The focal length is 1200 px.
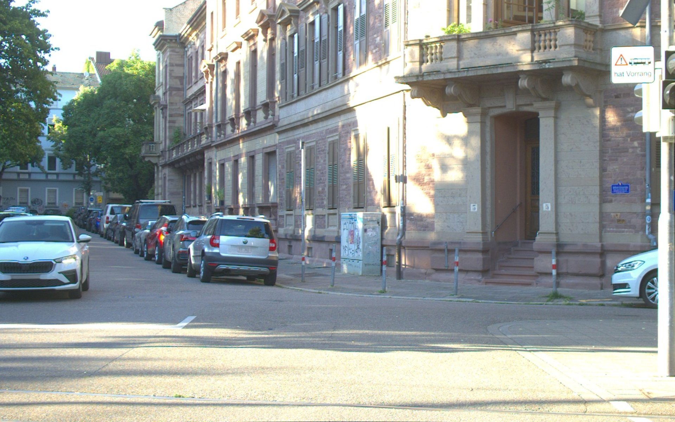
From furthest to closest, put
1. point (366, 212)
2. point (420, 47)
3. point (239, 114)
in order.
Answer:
1. point (239, 114)
2. point (366, 212)
3. point (420, 47)

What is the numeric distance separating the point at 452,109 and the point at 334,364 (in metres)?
16.7

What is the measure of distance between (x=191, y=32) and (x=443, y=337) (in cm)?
6660

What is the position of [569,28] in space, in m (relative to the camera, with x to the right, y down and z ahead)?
(4.82, -3.64, 24.78)

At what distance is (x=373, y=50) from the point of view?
108 feet

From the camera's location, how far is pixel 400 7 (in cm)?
3045

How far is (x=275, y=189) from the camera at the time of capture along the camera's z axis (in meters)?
45.4

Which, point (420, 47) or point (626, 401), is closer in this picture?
point (626, 401)

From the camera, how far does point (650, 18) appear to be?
81.5 ft

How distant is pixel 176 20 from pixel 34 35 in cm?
3606

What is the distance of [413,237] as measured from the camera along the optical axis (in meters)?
29.2

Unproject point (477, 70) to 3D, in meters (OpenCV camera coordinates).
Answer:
(3.14, -2.97, 26.52)

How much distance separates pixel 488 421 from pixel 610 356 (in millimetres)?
5058

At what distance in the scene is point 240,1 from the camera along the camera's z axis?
174 ft

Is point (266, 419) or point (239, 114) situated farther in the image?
point (239, 114)

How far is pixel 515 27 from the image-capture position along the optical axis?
91.3ft

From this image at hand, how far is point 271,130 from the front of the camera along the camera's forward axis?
44793 mm

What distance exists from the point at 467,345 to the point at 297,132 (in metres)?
27.2

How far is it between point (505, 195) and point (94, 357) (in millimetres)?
16437

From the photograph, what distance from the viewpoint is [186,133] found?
2990 inches

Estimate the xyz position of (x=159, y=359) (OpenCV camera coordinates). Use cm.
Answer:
(-184, 158, 1261)

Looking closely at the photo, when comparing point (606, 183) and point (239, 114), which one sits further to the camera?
point (239, 114)

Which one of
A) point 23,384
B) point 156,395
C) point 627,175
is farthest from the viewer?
point 627,175
